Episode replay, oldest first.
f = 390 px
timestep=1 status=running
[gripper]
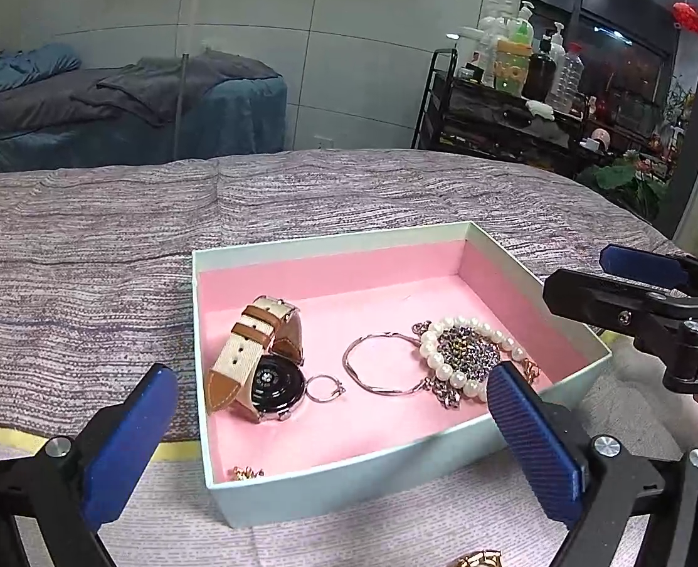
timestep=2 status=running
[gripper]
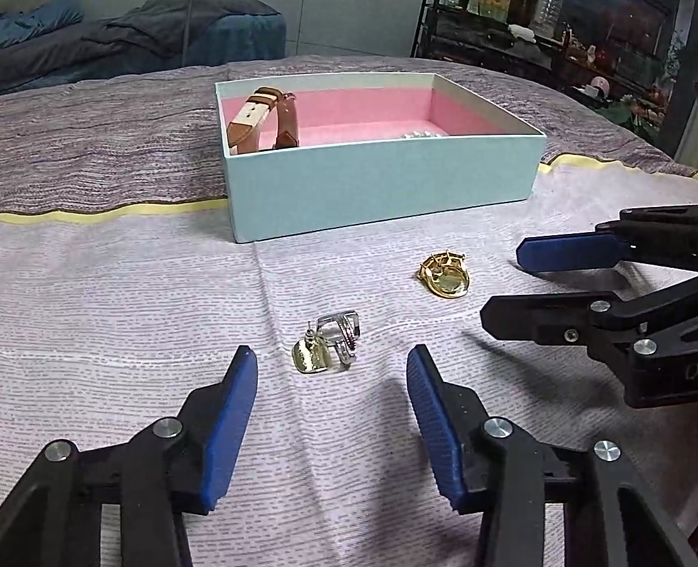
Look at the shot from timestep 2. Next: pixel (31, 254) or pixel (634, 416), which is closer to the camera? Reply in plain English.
Going with pixel (634, 416).

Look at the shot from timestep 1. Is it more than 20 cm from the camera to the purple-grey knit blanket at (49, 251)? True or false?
true

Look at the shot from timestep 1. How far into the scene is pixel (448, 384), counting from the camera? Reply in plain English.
About 21.0 cm from the camera.

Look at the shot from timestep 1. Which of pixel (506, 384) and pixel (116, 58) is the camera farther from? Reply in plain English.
Pixel (116, 58) is farther.

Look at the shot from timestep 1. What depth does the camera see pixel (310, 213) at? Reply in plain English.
I'd estimate 35.9 cm.

